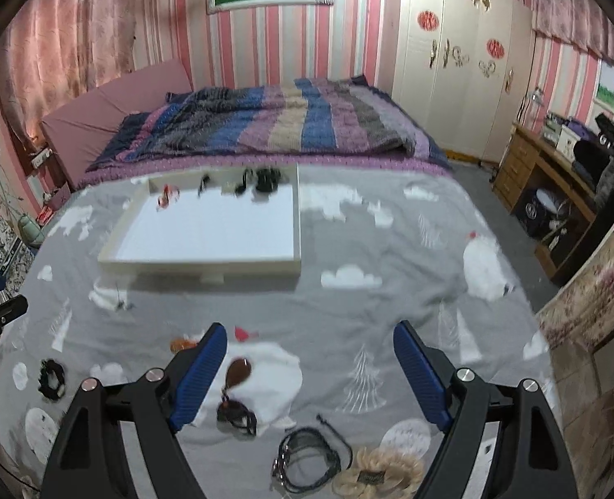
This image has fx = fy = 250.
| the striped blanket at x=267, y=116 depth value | 1380 mm. |
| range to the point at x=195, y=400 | 74 mm. |
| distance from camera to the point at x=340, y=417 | 216 mm. |
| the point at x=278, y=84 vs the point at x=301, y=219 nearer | The point at x=301, y=219. |
